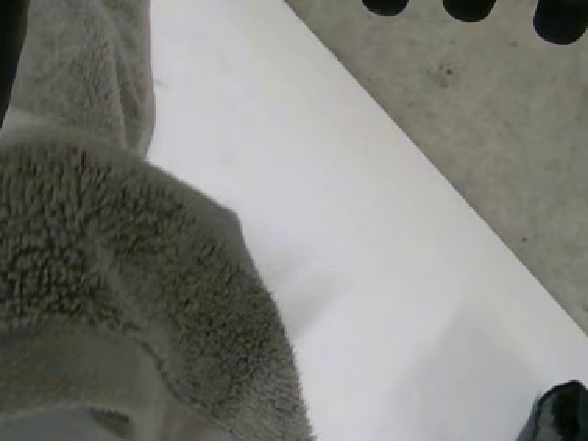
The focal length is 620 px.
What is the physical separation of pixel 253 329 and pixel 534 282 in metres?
0.52

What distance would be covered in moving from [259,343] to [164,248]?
0.07m

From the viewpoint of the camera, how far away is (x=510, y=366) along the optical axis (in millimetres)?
458

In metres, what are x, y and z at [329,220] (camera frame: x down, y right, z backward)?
(0.000, 0.024, -0.413)

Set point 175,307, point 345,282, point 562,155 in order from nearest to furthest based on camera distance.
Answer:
point 175,307, point 345,282, point 562,155

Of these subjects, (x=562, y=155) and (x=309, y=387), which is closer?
(x=309, y=387)

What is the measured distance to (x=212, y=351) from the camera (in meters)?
0.20

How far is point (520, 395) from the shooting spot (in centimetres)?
43.9

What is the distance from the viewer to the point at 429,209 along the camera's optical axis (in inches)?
22.34

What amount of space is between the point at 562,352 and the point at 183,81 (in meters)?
0.41

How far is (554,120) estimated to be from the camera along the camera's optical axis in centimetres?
62.2

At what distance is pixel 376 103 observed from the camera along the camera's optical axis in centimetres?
68.4

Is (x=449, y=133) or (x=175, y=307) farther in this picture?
(x=449, y=133)

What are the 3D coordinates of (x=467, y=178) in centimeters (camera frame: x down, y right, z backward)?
(-4.5, 18.7, -67.2)

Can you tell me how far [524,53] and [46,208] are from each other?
1.916ft

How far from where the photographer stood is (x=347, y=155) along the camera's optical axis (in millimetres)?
514

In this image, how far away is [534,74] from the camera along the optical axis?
61.8 centimetres

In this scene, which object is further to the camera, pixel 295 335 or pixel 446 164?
pixel 446 164

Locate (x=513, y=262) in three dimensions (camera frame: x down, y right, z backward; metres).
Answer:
(0.044, 0.230, -0.650)

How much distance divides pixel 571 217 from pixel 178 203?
565 millimetres

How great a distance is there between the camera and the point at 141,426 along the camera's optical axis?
14.5 centimetres

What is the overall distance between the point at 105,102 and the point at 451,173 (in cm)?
48.0

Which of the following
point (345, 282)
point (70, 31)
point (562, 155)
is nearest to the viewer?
point (70, 31)
